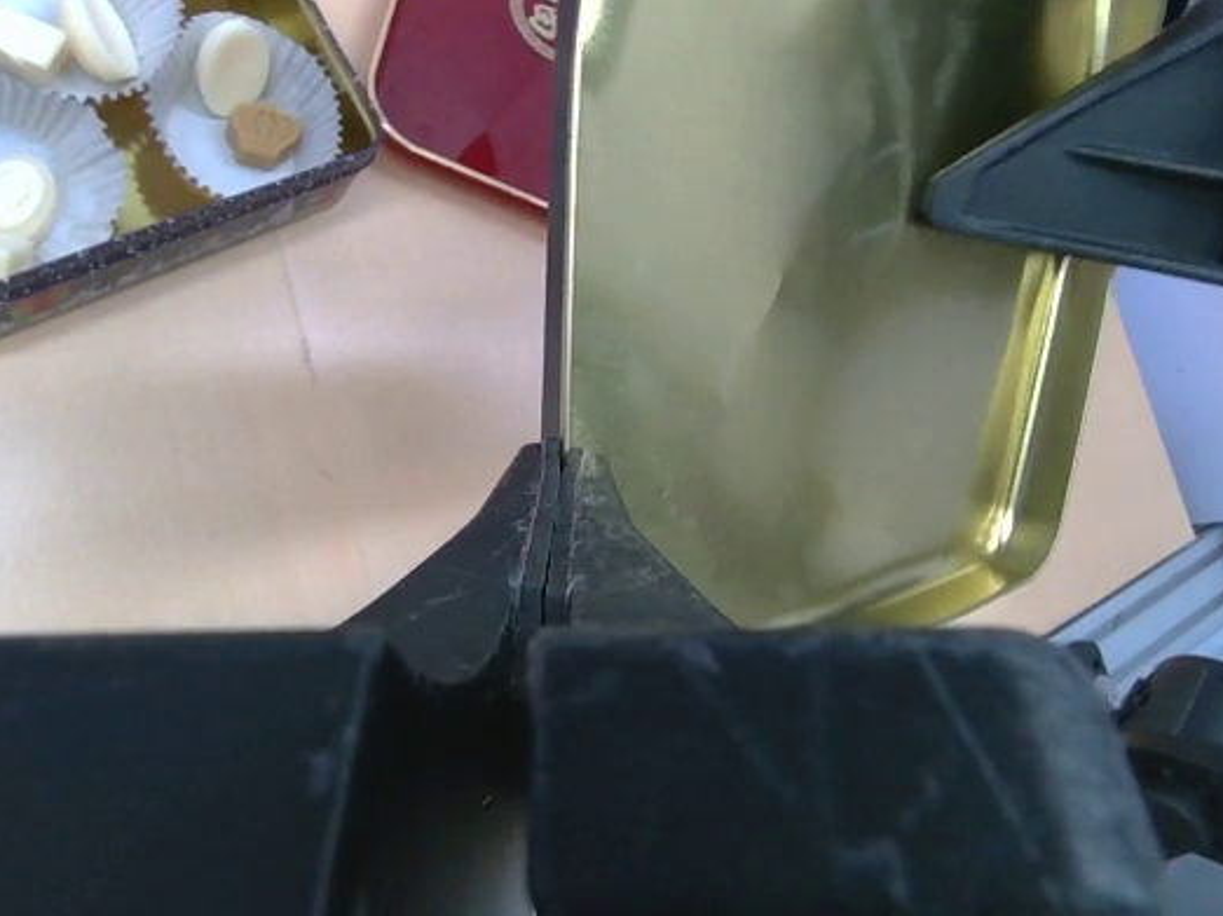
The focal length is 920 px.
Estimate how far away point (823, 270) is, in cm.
19.3
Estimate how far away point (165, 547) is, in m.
0.328
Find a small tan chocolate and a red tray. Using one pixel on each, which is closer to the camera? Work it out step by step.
Small tan chocolate: at (263, 132), depth ≈ 35.6 cm
Red tray: at (462, 78), depth ≈ 43.2 cm
Depths: 35.6 < 43.2
Closer: small tan chocolate
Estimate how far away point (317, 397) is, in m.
0.367
